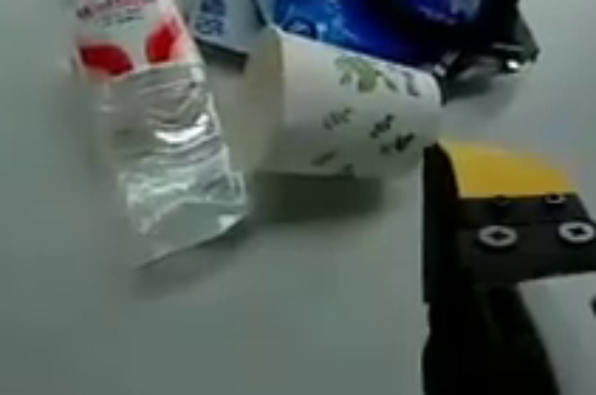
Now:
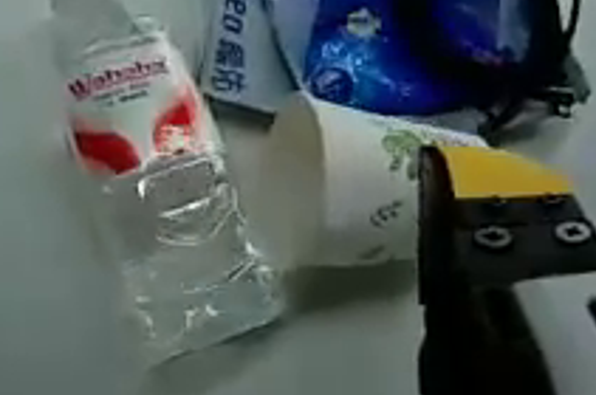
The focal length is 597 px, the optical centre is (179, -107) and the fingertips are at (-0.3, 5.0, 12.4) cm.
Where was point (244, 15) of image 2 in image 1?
out of view
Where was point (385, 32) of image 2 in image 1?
out of view
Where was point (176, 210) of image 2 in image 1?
[165, 129]
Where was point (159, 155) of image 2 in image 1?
[150, 66]
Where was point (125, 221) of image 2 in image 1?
[120, 135]
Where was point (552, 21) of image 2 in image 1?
out of view
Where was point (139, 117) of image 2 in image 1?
[134, 34]
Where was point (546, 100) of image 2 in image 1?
[497, 57]
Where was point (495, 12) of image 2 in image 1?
out of view
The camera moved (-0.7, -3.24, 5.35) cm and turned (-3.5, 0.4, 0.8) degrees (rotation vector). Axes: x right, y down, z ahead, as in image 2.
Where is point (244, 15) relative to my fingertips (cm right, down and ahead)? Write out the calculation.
Match in image 1: out of view, so can't triangulate
Estimated depth ~ 27.8 cm
Right of the camera = (x - centre x) * depth / focal length = (244 - 179) * 27.8 / 597 = 3.0 cm
Down from the camera = (y - centre y) * depth / focal length = (15 - (-107)) * 27.8 / 597 = 5.7 cm
Offset = (right, down, depth) - fingertips = (3.0, 5.7, 27.8) - (-0.3, 5.0, 12.4) = (3.3, 0.7, 15.4) cm
Between the fingers? no
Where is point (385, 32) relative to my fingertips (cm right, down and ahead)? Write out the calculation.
Match in image 1: out of view, so can't triangulate
Estimated depth ~ 27.7 cm
Right of the camera ~ 10.2 cm
Down from the camera ~ 6.9 cm
Offset = (right, down, depth) - fingertips = (10.2, 6.9, 27.7) - (-0.3, 5.0, 12.4) = (10.5, 1.9, 15.3) cm
Between the fingers? no
